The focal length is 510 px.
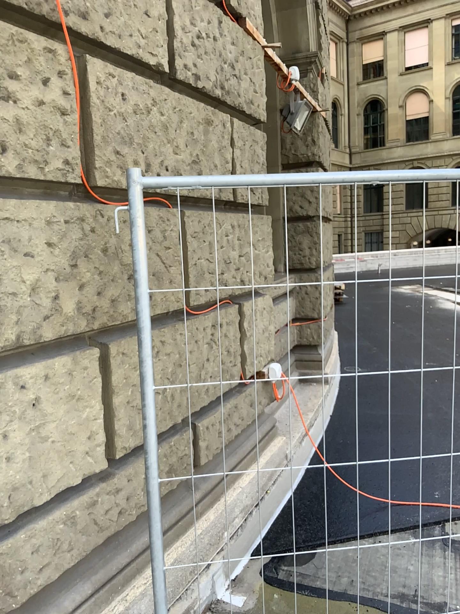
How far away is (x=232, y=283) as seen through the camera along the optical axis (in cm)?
283

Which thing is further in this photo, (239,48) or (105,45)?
(239,48)

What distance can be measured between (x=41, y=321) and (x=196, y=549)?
1.34 m

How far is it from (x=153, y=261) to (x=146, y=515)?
3.56 ft

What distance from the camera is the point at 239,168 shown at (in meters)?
2.94

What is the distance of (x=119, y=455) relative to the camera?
6.52 ft

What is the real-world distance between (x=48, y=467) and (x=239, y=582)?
4.74 ft

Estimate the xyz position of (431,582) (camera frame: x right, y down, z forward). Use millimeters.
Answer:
(987, 1366, 2529)

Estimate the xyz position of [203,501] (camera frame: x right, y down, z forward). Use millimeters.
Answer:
(-136, 976, 2559)

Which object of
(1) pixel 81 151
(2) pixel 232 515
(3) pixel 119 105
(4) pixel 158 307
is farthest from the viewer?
(2) pixel 232 515

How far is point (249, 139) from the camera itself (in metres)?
3.06

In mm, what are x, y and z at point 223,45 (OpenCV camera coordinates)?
(-43, -1356, 2684)

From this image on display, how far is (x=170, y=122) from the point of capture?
7.36 feet

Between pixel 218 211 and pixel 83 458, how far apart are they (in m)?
1.52

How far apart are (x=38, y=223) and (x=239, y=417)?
68.9 inches

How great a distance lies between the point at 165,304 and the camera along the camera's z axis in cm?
225

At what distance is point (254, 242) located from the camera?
308 cm

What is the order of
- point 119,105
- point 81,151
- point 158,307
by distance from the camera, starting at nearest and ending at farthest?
point 81,151 → point 119,105 → point 158,307

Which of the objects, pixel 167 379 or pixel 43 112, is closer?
pixel 43 112

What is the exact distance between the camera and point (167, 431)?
226cm

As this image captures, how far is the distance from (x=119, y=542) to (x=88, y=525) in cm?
28

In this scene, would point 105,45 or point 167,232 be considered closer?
point 105,45

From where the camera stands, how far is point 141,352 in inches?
59.3
